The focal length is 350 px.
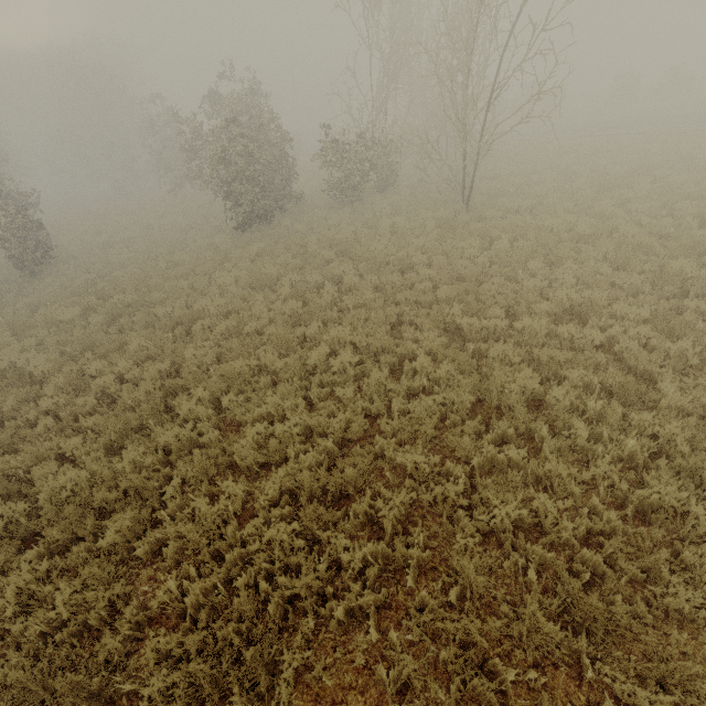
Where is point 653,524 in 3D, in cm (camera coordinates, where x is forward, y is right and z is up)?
(439, 374, -213)

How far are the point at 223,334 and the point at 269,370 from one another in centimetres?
237

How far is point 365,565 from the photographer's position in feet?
14.7

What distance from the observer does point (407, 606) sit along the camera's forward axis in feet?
13.5

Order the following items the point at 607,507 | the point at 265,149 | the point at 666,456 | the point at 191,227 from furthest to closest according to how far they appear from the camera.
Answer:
the point at 191,227, the point at 265,149, the point at 666,456, the point at 607,507

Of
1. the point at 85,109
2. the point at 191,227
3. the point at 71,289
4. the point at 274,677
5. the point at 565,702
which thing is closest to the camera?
the point at 565,702

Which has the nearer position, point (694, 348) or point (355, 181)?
point (694, 348)

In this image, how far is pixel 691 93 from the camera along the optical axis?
102ft

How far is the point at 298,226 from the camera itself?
17.4 m

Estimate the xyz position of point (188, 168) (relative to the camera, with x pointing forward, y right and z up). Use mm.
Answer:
(21047, -9833, 11017)

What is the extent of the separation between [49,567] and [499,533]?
6311mm

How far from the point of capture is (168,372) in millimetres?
8445

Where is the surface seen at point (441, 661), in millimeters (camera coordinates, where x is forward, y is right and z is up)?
(3539, 890, -3091)

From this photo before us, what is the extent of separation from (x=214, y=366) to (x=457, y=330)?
19.4 ft

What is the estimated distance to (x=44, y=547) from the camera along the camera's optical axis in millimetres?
5297

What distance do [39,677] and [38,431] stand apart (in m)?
5.17

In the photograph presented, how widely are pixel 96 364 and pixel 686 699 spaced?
1127 centimetres

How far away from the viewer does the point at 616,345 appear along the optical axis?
6.96m

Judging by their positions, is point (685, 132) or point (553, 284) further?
point (685, 132)

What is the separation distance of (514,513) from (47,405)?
953 centimetres

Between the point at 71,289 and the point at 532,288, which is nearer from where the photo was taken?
the point at 532,288

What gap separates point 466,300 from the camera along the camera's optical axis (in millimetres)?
8938
